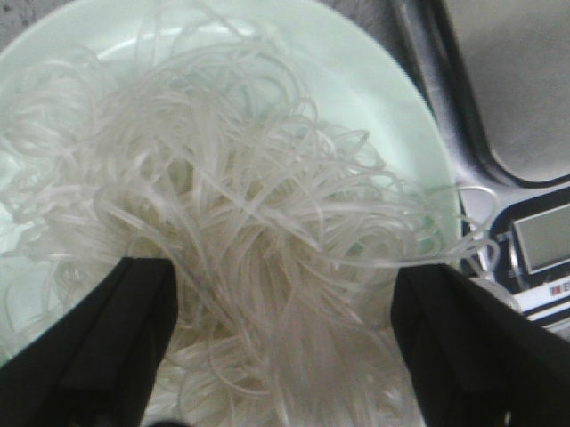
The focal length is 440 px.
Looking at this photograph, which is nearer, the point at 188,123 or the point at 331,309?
the point at 331,309

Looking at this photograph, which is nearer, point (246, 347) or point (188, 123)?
point (246, 347)

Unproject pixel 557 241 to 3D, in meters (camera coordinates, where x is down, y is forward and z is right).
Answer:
(0.018, 0.169, 0.104)

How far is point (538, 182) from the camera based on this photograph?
0.158 metres

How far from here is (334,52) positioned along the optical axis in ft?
0.554

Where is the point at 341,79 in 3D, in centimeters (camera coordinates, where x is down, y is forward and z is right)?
(-4.5, 17.2, 2.2)

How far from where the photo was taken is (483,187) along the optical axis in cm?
16.3

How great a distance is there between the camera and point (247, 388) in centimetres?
12.4

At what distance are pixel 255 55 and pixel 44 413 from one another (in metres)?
0.141

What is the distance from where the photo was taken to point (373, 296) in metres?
0.134

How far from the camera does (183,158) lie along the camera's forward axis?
0.467 ft

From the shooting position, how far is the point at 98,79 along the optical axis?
164 mm

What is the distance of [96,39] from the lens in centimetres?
16.1

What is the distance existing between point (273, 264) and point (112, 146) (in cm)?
6.9

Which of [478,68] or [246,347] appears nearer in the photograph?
[246,347]

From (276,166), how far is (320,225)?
25 mm

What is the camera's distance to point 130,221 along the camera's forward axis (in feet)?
0.439

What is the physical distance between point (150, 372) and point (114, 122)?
95 millimetres

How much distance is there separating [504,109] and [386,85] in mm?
42

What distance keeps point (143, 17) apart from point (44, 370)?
13.4cm

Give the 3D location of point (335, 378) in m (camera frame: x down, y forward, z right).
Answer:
(0.052, 0.123, 0.014)
